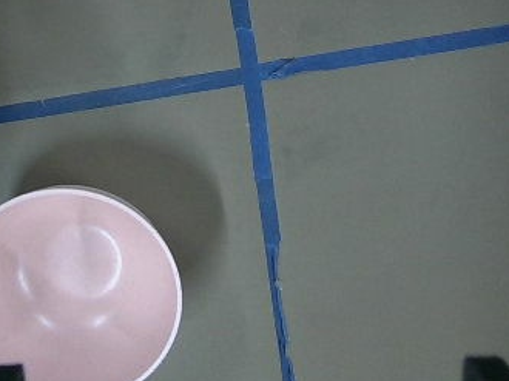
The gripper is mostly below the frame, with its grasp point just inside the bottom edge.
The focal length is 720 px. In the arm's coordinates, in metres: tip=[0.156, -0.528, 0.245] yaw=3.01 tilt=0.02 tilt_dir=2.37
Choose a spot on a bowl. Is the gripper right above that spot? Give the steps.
Bowl: at (65, 279)
Spot straight below the gripper: (203, 169)
Gap right in the image ≈ -0.082 m
Gap up in the image ≈ -0.063 m
Image right, in the arm's axes = (cos(yaw), sin(yaw)) = (cos(3.01), sin(3.01)) = (-0.991, 0.131)
Image up, in the arm's axes = (-sin(yaw), cos(yaw)) = (-0.131, -0.991)
Move = gap right × image right + gap up × image up = -0.082 × (-0.991, 0.131) + (-0.063) × (-0.131, -0.991) = (0.090, 0.052) m
Target = tip + move = (0.156, -0.528) + (0.090, 0.052) = (0.246, -0.476) m
Distance to move = √(0.090² + 0.052²) = 0.104 m
Lined up (within 0.02 m)? 0.104 ≥ 0.02, so no
